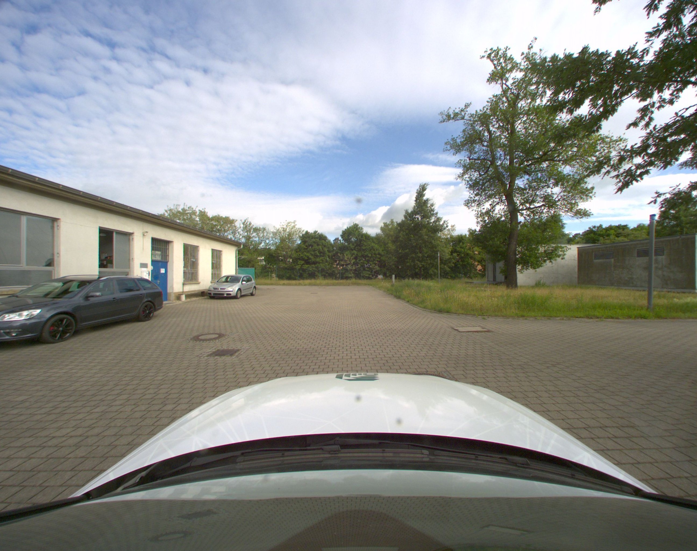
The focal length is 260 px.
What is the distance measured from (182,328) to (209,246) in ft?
39.2

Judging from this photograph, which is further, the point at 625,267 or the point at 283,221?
the point at 283,221

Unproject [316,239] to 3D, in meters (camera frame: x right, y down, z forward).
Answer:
(-7.07, -6.46, 49.89)

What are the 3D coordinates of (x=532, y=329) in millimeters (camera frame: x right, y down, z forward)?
(4683, 1431, 6825)

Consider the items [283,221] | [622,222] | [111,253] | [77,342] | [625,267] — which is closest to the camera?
[77,342]

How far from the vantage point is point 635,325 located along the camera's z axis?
714cm

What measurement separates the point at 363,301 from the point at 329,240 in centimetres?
4195

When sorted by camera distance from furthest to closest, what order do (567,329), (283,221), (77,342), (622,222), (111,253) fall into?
(622,222) > (283,221) > (111,253) > (567,329) > (77,342)

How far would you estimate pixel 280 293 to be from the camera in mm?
19949

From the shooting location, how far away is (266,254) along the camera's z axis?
53711 mm

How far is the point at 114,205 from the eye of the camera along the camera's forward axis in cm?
1002

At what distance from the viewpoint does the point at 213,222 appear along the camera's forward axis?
47298 mm

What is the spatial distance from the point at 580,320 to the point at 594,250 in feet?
74.7

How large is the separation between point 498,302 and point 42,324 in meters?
12.6

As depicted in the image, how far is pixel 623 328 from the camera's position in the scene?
21.9 feet

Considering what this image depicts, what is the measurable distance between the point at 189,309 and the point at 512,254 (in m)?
20.3

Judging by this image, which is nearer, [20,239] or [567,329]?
[567,329]

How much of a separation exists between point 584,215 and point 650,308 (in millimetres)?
11934

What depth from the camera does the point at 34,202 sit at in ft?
25.6

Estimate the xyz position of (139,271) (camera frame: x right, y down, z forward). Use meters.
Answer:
(-9.66, -0.11, 11.75)

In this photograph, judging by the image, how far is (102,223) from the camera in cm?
997

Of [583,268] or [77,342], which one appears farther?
[583,268]

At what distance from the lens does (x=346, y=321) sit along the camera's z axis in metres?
8.42
